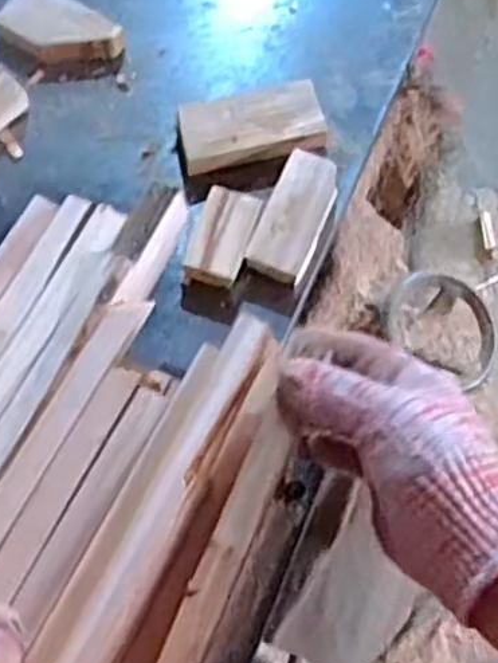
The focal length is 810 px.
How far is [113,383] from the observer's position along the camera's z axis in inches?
16.88

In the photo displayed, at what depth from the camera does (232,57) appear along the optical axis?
2.177 ft

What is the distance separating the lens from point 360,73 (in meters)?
0.651

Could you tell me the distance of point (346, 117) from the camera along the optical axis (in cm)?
63.9

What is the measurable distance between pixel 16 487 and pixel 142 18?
0.430 meters

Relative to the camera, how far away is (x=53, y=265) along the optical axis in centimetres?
45.6

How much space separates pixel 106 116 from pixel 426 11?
0.265 meters

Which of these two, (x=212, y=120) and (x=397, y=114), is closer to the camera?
(x=212, y=120)

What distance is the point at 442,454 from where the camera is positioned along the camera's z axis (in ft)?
1.196

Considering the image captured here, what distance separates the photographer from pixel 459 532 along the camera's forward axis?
0.356m

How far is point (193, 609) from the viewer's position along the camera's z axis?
0.384 meters

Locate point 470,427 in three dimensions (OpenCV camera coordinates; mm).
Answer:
(103, 45, 383)

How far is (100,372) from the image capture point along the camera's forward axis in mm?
430

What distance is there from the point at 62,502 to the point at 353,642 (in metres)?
0.848

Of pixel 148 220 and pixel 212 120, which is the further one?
pixel 212 120

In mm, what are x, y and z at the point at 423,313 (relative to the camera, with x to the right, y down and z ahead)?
(140, -14, 667)

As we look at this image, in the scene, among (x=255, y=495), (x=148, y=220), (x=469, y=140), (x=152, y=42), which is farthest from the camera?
(x=469, y=140)

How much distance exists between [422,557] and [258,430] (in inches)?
3.88

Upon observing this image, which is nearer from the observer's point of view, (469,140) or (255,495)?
(255,495)

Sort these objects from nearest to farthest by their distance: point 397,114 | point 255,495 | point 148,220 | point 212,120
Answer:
1. point 255,495
2. point 148,220
3. point 212,120
4. point 397,114

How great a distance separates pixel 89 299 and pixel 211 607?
6.99 inches

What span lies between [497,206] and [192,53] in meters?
1.111

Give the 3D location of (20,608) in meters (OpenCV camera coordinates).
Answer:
(-0.110, 0.134, 0.377)
